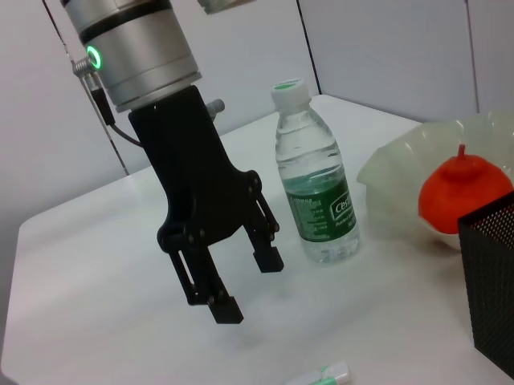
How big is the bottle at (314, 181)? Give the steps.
Actual size ≈ 17.9 cm
Edge pixels: (286, 81), (337, 260)
Size in pixels = √((337 − 286)² + (260 − 81)²) = 186 px
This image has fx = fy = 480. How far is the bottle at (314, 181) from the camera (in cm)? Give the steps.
Depth = focal length × actual size ÷ size in pixels = 480 × 17.9 ÷ 186 = 46.2 cm
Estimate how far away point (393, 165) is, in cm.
52.3
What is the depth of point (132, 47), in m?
0.29
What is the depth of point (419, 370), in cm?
34.4
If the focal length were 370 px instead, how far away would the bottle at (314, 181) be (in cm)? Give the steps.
Depth = focal length × actual size ÷ size in pixels = 370 × 17.9 ÷ 186 = 35.6 cm
